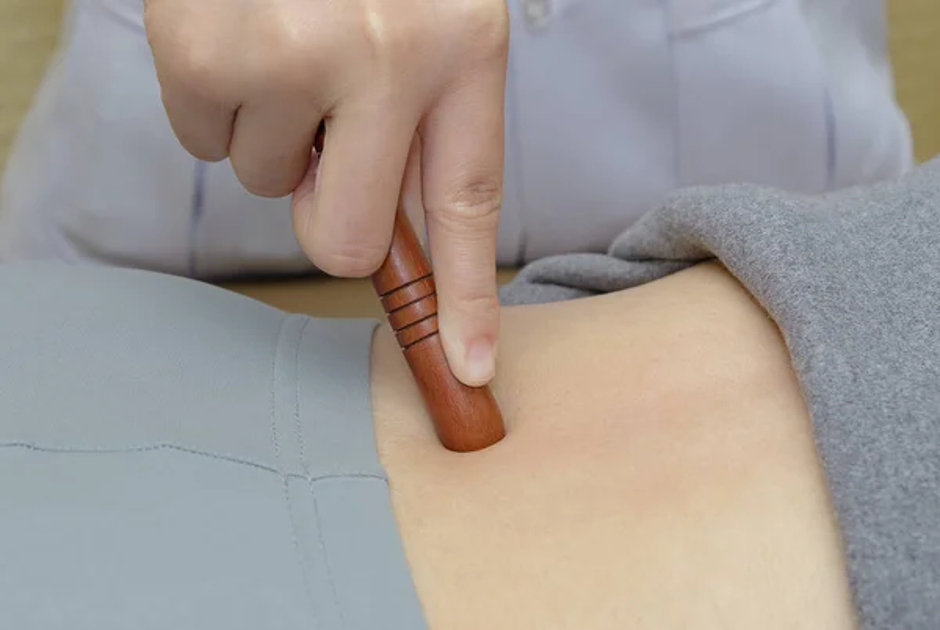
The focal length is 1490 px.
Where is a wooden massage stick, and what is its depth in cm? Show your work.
Location: (426, 347)
Edge pixels: (323, 127), (477, 450)
Span in pixels = sqrt((477 - 323)**2 + (450 - 127)**2) = 358 px
True span ~ 9.3 cm
Depth = focal length * true span / span in pixels = 1490 * 9.3 / 358 = 38.7 cm
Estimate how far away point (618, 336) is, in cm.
40.6
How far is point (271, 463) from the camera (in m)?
0.36
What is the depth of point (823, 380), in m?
0.36
